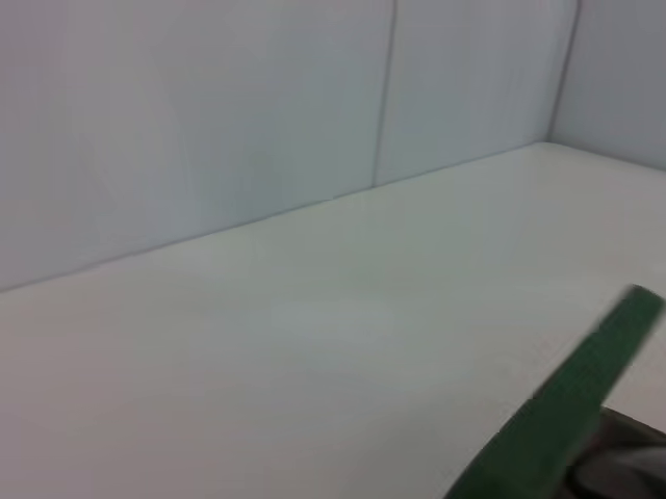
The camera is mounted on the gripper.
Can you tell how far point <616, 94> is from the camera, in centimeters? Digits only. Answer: 79.3
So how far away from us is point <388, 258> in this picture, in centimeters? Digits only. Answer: 45.6
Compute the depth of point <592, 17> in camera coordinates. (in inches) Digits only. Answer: 30.8
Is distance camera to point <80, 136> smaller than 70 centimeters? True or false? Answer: true
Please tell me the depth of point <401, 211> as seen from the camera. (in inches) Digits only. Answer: 21.6
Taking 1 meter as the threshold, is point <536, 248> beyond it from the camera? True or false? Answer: false
